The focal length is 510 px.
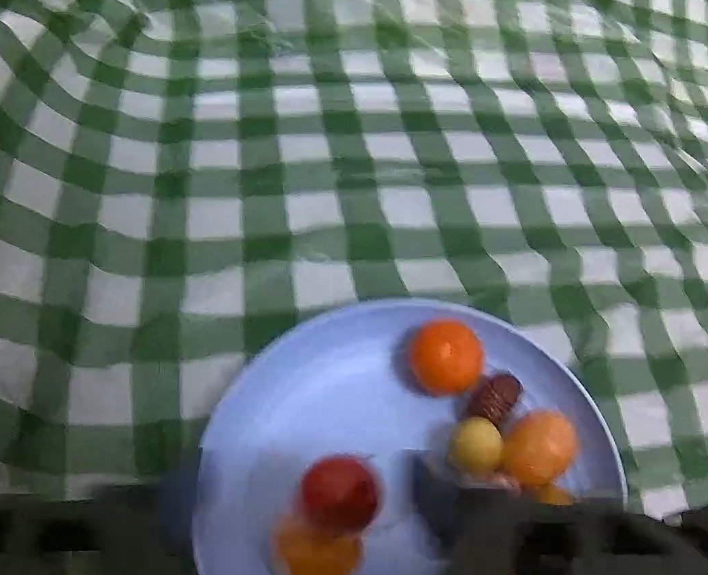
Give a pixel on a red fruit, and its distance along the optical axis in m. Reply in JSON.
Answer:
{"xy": [340, 493], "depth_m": 0.177}

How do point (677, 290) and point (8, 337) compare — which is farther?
point (677, 290)

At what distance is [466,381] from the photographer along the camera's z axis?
0.24m

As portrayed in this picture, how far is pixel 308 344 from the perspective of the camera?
23.6cm

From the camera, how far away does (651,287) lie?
307 mm

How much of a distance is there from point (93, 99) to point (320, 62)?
19.2 cm

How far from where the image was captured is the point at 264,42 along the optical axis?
1.335 feet

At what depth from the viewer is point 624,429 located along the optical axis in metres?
0.24

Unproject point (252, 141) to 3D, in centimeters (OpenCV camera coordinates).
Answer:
(-7.0, -10.5, 34.4)

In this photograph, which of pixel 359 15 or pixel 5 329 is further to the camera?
pixel 359 15

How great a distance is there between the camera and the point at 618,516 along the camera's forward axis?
8.2cm

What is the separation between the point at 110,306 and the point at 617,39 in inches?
20.73

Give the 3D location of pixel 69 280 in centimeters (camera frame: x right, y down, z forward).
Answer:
(-14.9, -0.6, 23.6)

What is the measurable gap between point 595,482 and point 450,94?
317mm

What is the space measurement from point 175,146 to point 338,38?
0.19 metres

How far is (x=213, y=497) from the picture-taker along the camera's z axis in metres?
0.19

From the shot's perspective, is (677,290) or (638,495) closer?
(638,495)

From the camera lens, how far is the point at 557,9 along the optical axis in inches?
16.85
